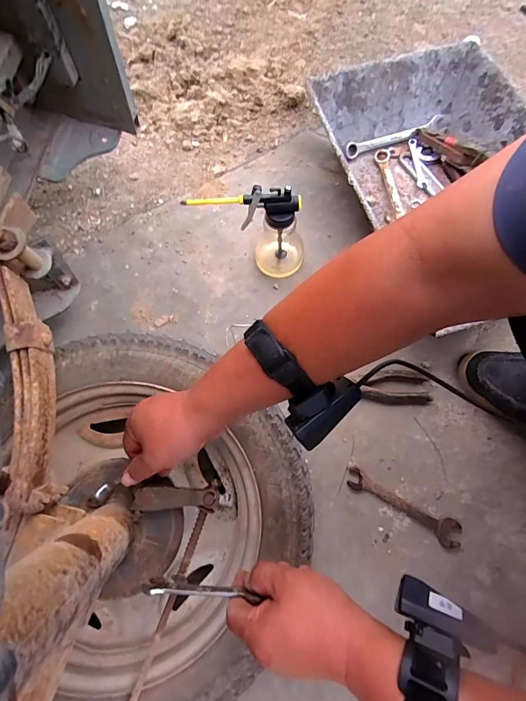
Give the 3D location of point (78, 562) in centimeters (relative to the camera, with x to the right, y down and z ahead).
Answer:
(-13.0, 14.9, 25.4)

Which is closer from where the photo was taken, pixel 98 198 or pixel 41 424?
pixel 41 424

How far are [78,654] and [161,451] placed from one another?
0.904ft

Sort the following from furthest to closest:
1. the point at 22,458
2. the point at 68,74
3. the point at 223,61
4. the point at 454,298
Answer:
the point at 223,61 → the point at 68,74 → the point at 22,458 → the point at 454,298

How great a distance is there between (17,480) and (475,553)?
0.543 meters

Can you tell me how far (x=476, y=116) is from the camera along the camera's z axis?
0.617 m

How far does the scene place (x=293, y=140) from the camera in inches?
26.88

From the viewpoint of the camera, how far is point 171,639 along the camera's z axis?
1.338 feet

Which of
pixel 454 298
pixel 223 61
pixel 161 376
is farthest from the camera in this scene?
pixel 223 61

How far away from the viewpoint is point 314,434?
1.034ft

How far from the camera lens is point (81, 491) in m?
0.399

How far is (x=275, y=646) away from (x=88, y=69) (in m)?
0.689

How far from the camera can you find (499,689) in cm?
24.2

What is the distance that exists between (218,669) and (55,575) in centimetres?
26.1

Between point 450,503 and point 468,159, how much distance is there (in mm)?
549

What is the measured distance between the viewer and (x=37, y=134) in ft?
1.854

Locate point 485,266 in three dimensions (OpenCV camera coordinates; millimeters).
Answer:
(119, -45, 194)

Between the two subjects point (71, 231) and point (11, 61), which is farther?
point (71, 231)

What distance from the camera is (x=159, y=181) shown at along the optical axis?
0.667m

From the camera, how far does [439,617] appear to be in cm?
28.3

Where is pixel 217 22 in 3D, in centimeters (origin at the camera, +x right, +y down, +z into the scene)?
(-10.0, -71.8, 79.2)

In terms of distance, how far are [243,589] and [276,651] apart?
0.071 m
